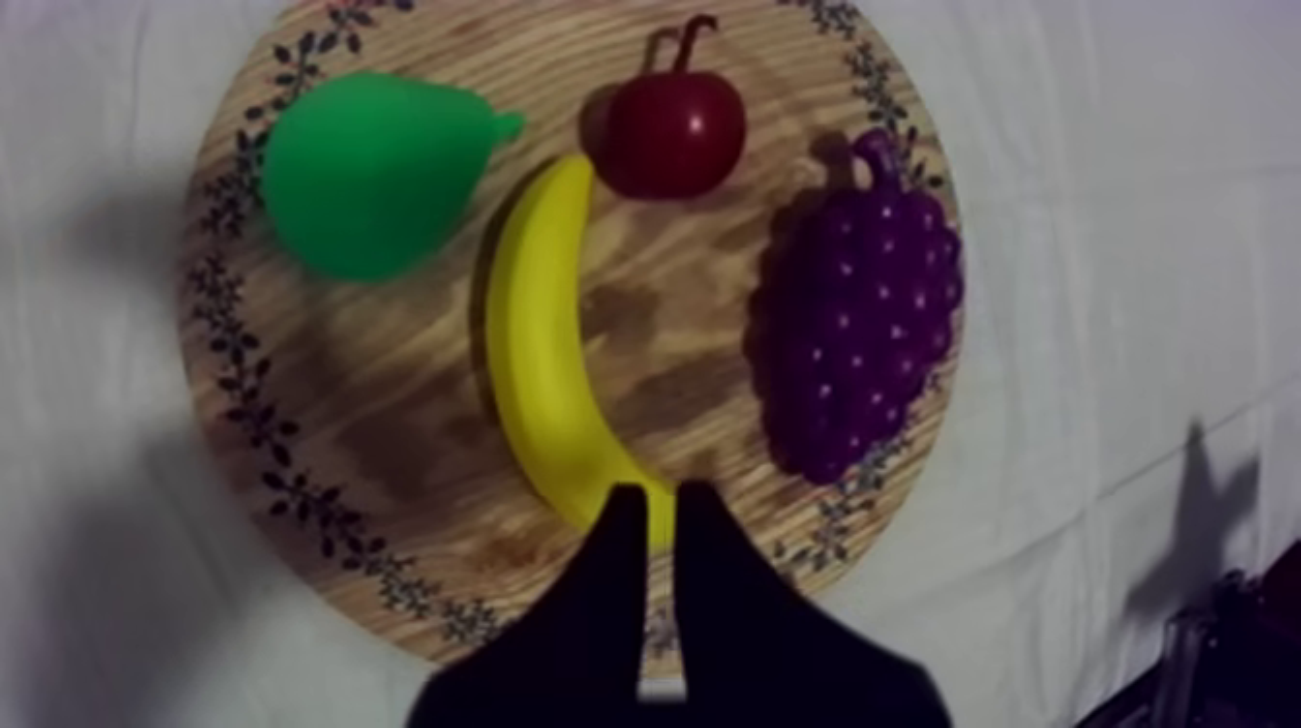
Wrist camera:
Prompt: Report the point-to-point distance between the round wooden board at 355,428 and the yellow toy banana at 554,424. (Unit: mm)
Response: approx. 79 mm

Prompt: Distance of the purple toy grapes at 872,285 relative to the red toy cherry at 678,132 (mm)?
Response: approx. 89 mm

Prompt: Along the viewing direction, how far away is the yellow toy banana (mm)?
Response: approx. 248 mm

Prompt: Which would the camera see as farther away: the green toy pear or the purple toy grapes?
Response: the purple toy grapes

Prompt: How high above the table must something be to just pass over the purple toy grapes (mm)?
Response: approx. 65 mm

